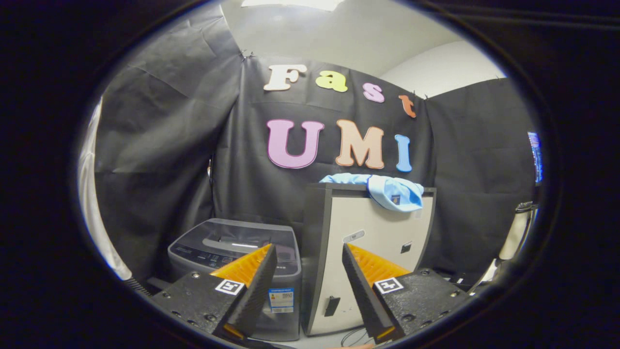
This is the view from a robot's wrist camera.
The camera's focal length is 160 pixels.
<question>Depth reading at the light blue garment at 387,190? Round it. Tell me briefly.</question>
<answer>Roughly 34 cm.</answer>
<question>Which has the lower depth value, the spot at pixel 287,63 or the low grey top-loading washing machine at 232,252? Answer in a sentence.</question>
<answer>It looks like the low grey top-loading washing machine at 232,252 is nearer.</answer>
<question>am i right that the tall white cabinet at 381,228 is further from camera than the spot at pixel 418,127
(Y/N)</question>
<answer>N.</answer>
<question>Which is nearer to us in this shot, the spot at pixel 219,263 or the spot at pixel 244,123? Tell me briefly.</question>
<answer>Should be the spot at pixel 219,263.</answer>
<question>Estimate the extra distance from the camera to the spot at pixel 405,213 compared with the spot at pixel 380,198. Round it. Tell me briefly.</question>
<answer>5 cm behind.</answer>
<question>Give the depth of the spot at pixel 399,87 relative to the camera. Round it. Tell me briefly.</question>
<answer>Somewhere near 109 cm.</answer>
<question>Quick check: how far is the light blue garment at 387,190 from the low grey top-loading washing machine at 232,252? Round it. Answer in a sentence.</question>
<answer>They're about 45 cm apart.</answer>
